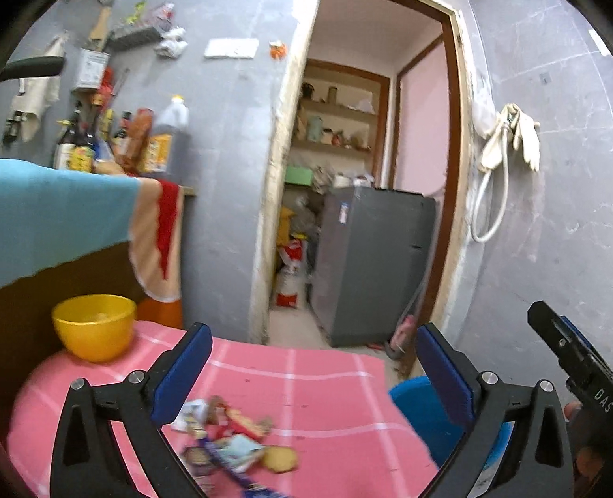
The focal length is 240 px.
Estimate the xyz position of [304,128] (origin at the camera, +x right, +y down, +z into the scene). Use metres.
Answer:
(-0.020, -1.023, 1.878)

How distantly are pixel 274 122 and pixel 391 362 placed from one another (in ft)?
4.040

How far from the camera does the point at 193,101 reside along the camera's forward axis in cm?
60.4

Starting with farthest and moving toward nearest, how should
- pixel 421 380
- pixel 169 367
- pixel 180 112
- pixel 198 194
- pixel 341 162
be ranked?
1. pixel 341 162
2. pixel 198 194
3. pixel 180 112
4. pixel 421 380
5. pixel 169 367

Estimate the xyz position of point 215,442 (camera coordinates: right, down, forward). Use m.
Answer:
(-0.087, 0.182, 0.163)

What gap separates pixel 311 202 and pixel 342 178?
17.74 inches

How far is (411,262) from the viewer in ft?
3.963

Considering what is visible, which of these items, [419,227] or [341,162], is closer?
[419,227]

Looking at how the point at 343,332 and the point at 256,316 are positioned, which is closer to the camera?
the point at 256,316

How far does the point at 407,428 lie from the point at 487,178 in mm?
791

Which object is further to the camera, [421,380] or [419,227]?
[419,227]

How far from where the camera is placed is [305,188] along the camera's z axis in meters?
1.827

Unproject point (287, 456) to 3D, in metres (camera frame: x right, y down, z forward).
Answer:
(-0.019, 0.193, 0.164)

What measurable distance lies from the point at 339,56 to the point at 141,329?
2418 millimetres

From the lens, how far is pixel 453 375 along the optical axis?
6.6 cm

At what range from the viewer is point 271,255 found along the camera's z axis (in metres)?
0.757

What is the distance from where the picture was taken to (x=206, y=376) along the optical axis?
275mm

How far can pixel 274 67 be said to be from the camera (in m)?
0.615

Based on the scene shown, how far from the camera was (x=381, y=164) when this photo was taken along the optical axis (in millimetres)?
1909

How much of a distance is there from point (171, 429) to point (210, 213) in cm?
60.7

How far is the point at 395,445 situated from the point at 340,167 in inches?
81.41

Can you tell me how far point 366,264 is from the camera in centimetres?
116.6

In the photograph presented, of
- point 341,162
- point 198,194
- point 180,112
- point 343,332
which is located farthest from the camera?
point 341,162
